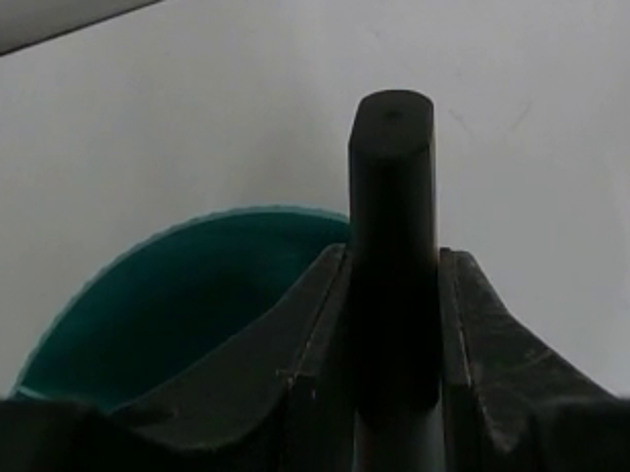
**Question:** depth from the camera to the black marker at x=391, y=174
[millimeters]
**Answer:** Roughly 110 millimeters from the viewpoint.

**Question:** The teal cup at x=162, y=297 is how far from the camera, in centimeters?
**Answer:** Somewhere near 26.1 centimeters.

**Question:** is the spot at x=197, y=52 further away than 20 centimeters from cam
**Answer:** yes

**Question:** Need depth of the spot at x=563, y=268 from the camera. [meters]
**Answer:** The camera is 0.284 meters from the spot at x=563, y=268.

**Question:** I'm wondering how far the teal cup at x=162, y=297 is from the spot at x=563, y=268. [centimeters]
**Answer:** Roughly 13.9 centimeters in a straight line.

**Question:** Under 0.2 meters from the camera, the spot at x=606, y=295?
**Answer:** no

